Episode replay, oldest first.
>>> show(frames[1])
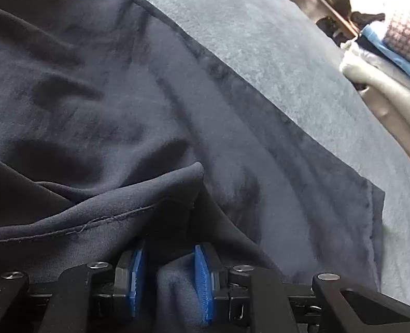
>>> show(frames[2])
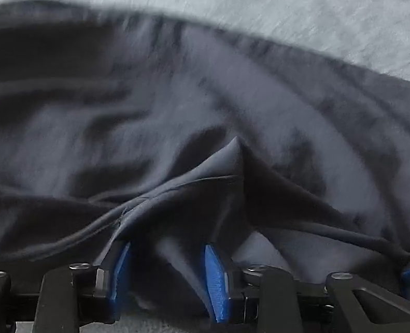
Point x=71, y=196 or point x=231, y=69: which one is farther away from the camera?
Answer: Point x=231, y=69.
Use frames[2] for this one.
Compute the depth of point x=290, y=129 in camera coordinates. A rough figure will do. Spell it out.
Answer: Twenty-four centimetres.
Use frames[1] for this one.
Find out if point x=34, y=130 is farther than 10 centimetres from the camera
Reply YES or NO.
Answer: YES.
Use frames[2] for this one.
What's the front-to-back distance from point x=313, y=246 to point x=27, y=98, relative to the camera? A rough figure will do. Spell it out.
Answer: Three centimetres.
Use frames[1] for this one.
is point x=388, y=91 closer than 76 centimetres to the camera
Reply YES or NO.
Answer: YES.
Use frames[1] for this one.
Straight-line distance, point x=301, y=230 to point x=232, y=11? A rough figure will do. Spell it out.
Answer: Thirty-three centimetres.
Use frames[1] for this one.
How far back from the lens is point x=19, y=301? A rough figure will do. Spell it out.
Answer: Eight centimetres.
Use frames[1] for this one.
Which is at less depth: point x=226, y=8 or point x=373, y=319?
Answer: Point x=373, y=319.
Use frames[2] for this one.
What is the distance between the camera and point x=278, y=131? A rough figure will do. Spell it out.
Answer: Twenty-four centimetres.
